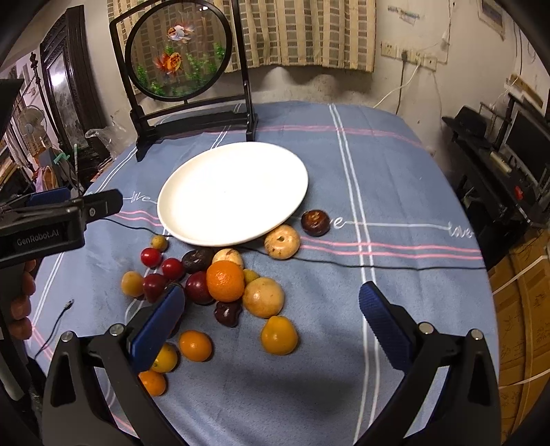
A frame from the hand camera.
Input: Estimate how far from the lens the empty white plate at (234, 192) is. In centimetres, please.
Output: 36
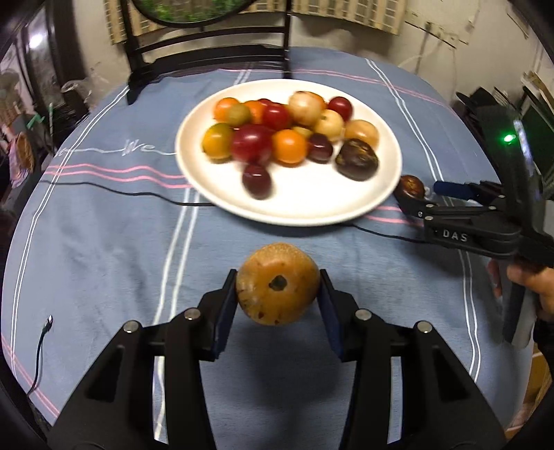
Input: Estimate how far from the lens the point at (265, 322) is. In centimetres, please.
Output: 10
